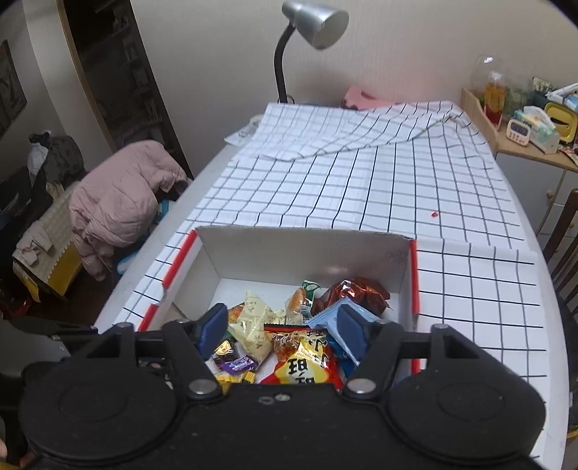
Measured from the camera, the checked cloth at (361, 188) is 52.4 centimetres away.
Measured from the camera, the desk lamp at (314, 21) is 48.7 centimetres away.
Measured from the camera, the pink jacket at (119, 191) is 88.8 centimetres away.
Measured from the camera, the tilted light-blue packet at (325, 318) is 26.4 centimetres away.
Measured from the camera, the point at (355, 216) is 47.0 centimetres away.
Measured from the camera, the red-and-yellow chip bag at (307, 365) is 24.7 centimetres away.
